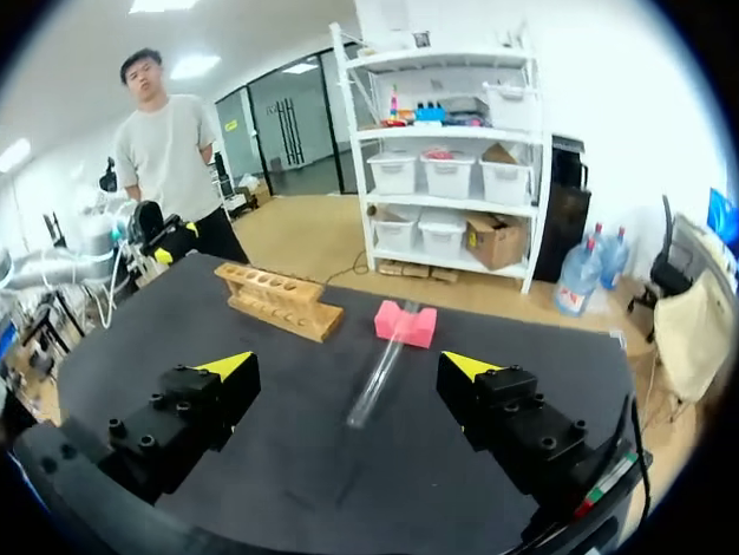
the pink block located at [406, 322] ↔ the test tube located at [378, 378] distance (metres):
0.1
range offset the spot at pixel [159, 157] behind the test tube located at [378, 378] (metres):
0.3
the spot at pixel [341, 299] compared to the pink block located at [406, 322], nearer:
pink block located at [406, 322]
the spot at pixel [278, 255] z distance from camera (metres):
2.3
